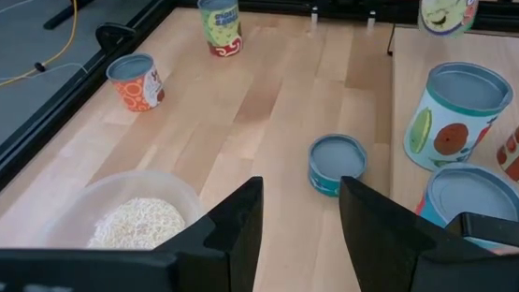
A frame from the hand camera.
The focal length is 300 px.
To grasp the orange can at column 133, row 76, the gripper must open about 5.7 cm.
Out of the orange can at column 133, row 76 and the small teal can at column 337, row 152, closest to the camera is the small teal can.
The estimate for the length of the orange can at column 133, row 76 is 8.1 cm.
